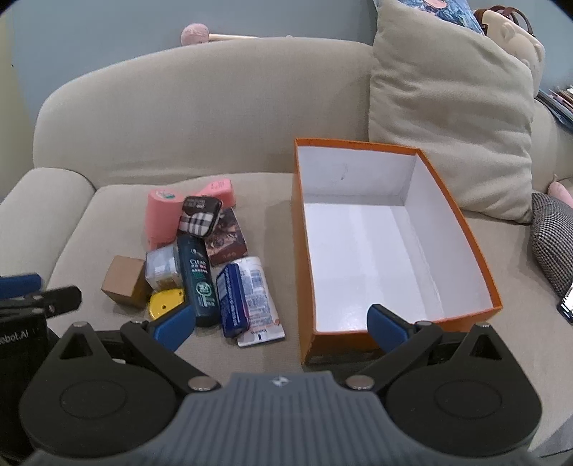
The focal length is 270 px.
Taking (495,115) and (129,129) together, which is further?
(129,129)

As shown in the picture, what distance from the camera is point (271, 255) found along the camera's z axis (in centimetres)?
37.4

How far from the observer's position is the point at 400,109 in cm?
38.4

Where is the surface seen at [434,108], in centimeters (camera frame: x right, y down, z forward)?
(24.5, -22.9, 36.0)

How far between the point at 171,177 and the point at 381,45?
49.4 cm

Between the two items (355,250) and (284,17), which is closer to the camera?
(355,250)

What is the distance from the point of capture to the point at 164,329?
0.091m

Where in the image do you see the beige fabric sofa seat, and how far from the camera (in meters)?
(107, 215), 0.453 meters

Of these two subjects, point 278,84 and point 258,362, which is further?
point 278,84

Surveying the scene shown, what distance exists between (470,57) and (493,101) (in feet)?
0.299

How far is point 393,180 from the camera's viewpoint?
0.402m

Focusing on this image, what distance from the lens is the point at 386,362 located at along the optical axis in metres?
0.064

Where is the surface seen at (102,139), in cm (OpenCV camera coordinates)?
(-42.8, -23.7, 46.5)

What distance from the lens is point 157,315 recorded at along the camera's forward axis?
0.925ft

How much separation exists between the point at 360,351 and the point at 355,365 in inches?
1.74

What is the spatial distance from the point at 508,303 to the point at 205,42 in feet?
2.692

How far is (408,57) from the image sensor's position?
332mm

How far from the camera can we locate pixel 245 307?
0.287 m
